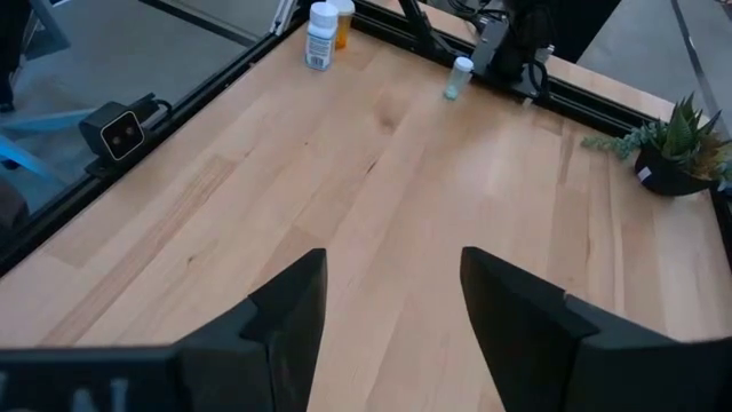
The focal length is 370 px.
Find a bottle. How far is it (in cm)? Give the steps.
Pixel: (461, 73)
Edge pixels: (452, 99), (466, 57)
Apparent span = √((466 - 452)² + (99 - 57)²) = 44 px
True span ≈ 6.4 cm
Depth = focal length × true span / apparent span = 370 × 6.4 / 44 = 53.8 cm
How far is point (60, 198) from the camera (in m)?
0.367
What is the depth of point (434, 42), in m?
0.629
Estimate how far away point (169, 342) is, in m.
0.311
